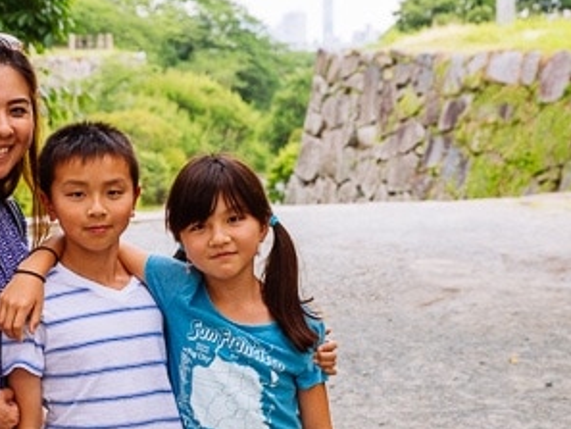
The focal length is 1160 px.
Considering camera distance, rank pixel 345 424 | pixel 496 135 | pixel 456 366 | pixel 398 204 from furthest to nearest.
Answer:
pixel 496 135 > pixel 398 204 > pixel 456 366 > pixel 345 424

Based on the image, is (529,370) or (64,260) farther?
(529,370)

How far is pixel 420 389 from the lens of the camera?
16.8 feet

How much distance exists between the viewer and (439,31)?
19.2 metres

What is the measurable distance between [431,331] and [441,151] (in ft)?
35.8

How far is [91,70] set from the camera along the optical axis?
934 inches

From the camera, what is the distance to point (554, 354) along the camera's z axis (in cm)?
567

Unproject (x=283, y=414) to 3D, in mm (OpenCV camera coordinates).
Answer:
(-3, 322, 1882)

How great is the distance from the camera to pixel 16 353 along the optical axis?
1742mm

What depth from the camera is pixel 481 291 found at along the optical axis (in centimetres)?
735

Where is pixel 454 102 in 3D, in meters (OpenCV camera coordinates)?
(2.45, -1.62, 16.73)

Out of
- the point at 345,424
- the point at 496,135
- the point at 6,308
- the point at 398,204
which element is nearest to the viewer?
the point at 6,308

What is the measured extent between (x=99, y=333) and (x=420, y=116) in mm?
15958

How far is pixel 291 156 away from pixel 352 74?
3.31m

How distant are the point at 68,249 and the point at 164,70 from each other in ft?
79.2

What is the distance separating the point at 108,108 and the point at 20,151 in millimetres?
20591

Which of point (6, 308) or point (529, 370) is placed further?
point (529, 370)

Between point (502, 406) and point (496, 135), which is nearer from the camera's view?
point (502, 406)

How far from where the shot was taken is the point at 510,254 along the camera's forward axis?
347 inches

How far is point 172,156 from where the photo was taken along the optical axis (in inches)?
823

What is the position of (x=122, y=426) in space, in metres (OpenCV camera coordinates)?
(-0.25, 0.33, 1.80)

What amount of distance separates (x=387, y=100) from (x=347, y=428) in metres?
14.2

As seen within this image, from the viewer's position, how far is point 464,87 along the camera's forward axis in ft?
54.5
